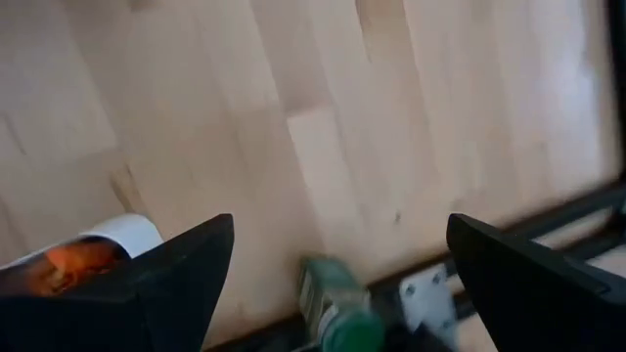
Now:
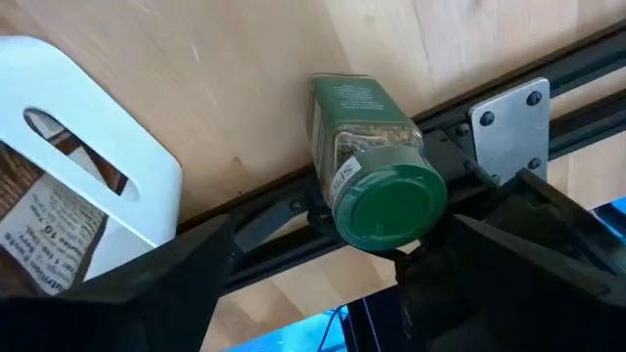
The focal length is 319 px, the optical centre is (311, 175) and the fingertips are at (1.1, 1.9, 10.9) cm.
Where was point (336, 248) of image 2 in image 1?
out of view
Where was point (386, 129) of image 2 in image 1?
[350, 292]
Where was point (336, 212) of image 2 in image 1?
[322, 341]
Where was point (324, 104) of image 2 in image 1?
[314, 275]
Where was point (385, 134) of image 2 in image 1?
[349, 295]
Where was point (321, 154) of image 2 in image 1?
[310, 306]
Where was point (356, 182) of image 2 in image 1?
[335, 322]
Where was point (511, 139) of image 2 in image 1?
[426, 305]
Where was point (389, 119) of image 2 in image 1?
[351, 287]
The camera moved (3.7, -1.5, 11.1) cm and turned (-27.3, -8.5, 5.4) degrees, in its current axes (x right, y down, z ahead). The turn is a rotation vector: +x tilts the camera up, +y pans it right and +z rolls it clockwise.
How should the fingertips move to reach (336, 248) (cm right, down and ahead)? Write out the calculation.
In image 1: out of view, so can't triangulate
Depth by eye ≈ 26.8 cm
Right of the camera = (x - centre x) · depth / focal length = (336 - 311) · 26.8 / 319 = 2.1 cm
Down from the camera = (y - centre y) · depth / focal length = (248 - 175) · 26.8 / 319 = 6.1 cm
Offset = (right, down, depth) - fingertips = (2.1, 6.1, 26.8) - (1.1, 1.9, 10.9) = (1.0, 4.2, 15.9) cm
Between the fingers? no
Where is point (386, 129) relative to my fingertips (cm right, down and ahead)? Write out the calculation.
In image 1: (350, 292)
Lens distortion: small
Without the rotation = (350, 292) rotated by (27.3, 8.5, -5.4) degrees = (400, 130)
Shift in x = 400 - 386 = 14 px
Pixels from centre = 400 - 311 = 89 px
Depth = (focal length · move right - pixels from centre · move ahead) / shift = (319 · 3.7 - 89 · 11.1) / 14 = (1180.3 - 987.9) / 14 = 192.4 / 14 = 13.7 cm
Right of the camera = (x - centre x) · depth / focal length = (386 - 311) · 13.7 / 319 = 3.2 cm
Down from the camera = (y - centre y) · depth / focal length = (129 - 175) · 13.7 / 319 = -2.0 cm
Offset = (right, down, depth) - fingertips = (3.2, -2.0, 13.7) - (1.1, 1.9, 10.9) = (2.1, -3.9, 2.8) cm
Between the fingers? no
